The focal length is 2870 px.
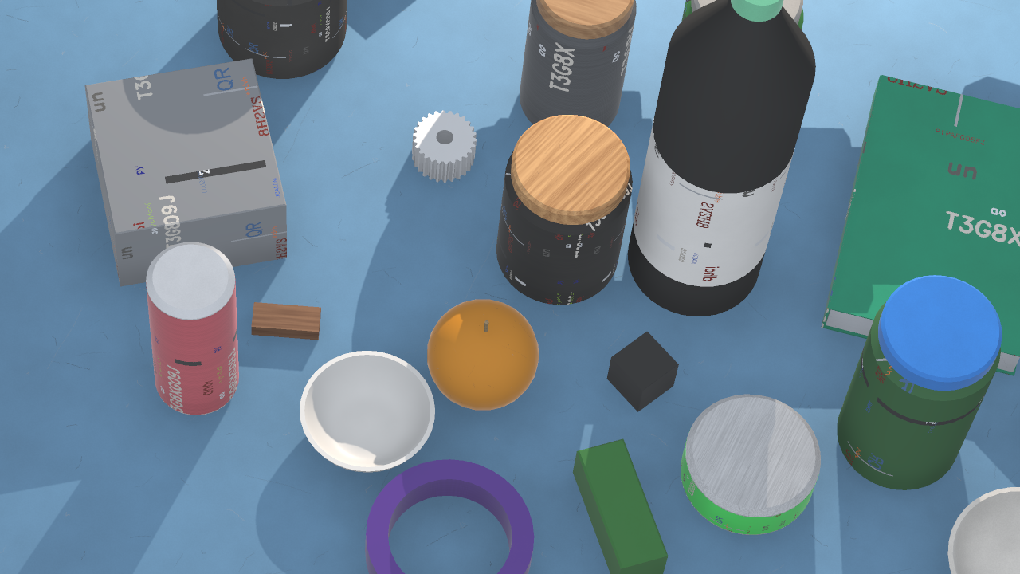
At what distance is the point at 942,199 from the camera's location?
1897 millimetres

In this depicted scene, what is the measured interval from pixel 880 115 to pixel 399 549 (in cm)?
44.8

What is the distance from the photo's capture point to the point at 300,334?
6.035 feet

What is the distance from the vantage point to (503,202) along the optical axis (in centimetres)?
181.9

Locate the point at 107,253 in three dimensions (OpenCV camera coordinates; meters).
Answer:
(-0.261, -0.022, 1.866)

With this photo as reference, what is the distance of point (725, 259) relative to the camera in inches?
71.21

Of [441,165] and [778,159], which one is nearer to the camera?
[778,159]

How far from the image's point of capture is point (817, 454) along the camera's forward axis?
5.875 ft

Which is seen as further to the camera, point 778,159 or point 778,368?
point 778,368

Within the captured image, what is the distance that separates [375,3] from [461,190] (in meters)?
0.16

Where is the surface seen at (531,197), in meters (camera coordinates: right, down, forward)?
(0.014, -0.055, 1.774)

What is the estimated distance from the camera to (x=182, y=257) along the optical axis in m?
1.72

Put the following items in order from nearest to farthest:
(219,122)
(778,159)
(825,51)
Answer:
(778,159), (219,122), (825,51)

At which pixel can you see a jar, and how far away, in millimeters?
(919, 382), 1698 millimeters

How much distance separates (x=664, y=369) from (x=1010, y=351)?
0.23m

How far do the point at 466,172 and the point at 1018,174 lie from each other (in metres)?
0.37

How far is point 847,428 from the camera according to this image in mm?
1801

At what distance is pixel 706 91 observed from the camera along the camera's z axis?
1.67 metres
